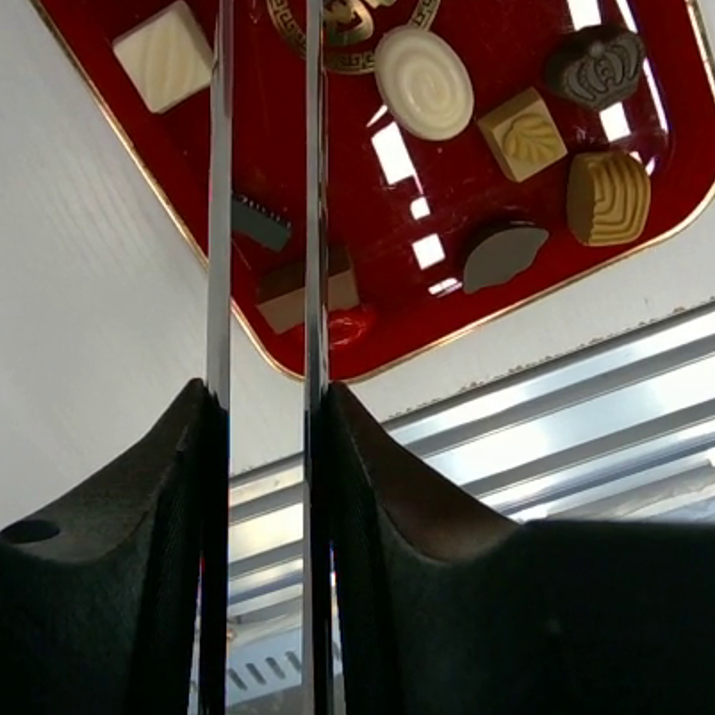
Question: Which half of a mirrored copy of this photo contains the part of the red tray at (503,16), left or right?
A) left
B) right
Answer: A

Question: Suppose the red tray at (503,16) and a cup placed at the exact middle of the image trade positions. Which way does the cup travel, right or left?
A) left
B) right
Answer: B

